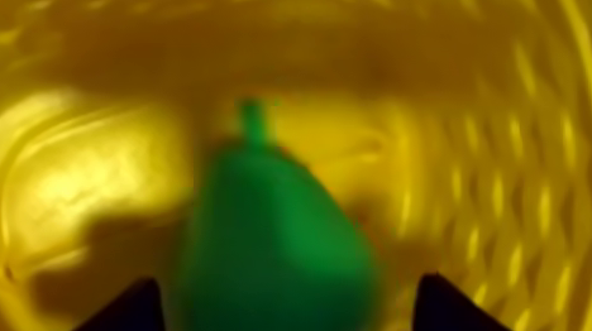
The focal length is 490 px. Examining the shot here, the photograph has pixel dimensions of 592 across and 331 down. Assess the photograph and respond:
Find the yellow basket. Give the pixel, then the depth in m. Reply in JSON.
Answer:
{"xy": [529, 134], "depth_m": 0.141}

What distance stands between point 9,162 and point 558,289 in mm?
194

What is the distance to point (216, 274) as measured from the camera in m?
0.17

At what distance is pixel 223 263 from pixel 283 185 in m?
0.04

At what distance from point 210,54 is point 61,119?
59mm

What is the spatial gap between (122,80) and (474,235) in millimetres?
140

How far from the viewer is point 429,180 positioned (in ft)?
0.63

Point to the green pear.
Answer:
(275, 265)

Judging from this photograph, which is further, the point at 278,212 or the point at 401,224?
the point at 401,224

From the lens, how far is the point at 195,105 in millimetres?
177

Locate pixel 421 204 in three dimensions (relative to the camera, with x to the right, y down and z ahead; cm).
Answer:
(5.1, 1.5, 19.5)

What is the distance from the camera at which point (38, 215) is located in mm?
162

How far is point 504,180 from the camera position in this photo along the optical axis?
158 mm

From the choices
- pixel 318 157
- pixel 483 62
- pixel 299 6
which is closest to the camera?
pixel 483 62

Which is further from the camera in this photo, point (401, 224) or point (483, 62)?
point (401, 224)

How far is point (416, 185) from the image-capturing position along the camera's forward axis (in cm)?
19.4

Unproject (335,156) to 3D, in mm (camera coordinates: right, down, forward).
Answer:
(15, -4, 190)

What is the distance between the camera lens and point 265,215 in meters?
0.17

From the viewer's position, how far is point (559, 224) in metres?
0.14
